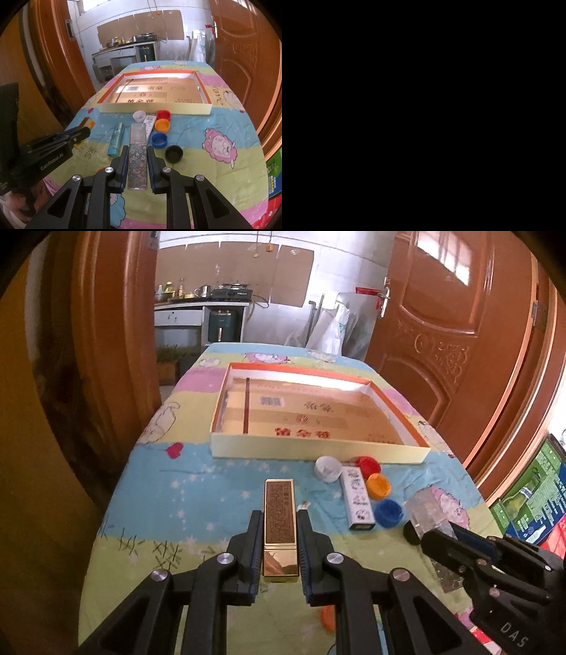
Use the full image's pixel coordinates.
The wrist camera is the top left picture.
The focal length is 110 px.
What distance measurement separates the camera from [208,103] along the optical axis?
222mm

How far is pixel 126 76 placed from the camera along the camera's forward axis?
0.443 m

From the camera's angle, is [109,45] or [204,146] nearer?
[204,146]

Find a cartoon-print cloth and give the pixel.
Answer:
(220,123)

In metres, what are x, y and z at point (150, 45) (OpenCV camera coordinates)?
(0.187, -1.244, 1.472)

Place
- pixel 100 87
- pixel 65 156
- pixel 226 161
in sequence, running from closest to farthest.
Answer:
pixel 65 156 → pixel 226 161 → pixel 100 87

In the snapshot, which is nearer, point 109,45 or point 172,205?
point 172,205

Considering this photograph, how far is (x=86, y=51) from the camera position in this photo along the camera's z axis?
2110mm

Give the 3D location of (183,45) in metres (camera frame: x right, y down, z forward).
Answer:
(0.822, -1.406, 1.558)

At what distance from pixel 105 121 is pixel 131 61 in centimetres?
199.0

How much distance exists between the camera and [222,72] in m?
0.697

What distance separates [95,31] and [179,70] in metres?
2.568

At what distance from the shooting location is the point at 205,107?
209mm

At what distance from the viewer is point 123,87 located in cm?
37.4

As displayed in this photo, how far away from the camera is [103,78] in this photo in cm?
210.4

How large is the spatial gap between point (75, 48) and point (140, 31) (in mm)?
1989

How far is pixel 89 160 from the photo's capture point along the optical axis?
0.193m

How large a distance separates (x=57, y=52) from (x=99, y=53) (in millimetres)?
1797
